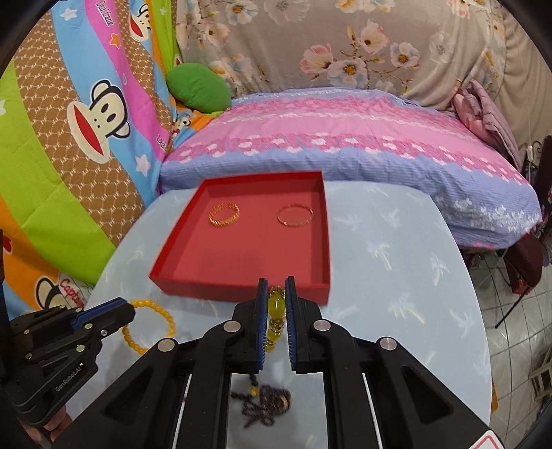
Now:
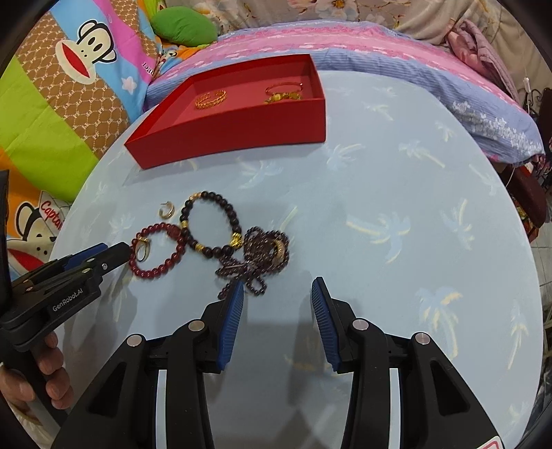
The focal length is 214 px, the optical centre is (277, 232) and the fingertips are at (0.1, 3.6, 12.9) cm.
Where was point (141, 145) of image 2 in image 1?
[164, 282]
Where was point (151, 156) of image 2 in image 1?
[173, 286]
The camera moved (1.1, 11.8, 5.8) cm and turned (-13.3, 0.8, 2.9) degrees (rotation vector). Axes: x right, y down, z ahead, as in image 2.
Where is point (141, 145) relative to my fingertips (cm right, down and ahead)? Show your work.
Same point in image 1: (164, 282)
Lens distortion: too large to triangulate
Depth by eye ≈ 20.2 cm
Right of the camera ≈ -16.2 cm
Down from the camera ≈ -10.3 cm
Offset = (right, down, depth) − fingertips = (-16.2, -10.3, 20.2) − (0.1, 3.6, 12.9) = (-16.3, -13.9, 7.3) cm
Would the fingertips close on that exact spot? no
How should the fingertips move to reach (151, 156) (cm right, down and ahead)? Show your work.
Same point in image 1: (173, 286)
Lens distortion: too large to triangulate
Depth by eye ≈ 21.9 cm
Right of the camera ≈ -15.4 cm
Down from the camera ≈ -9.4 cm
Offset = (right, down, depth) − fingertips = (-15.4, -9.4, 21.9) − (0.1, 3.6, 12.9) = (-15.5, -13.0, 9.0) cm
Would the fingertips close on that exact spot? no
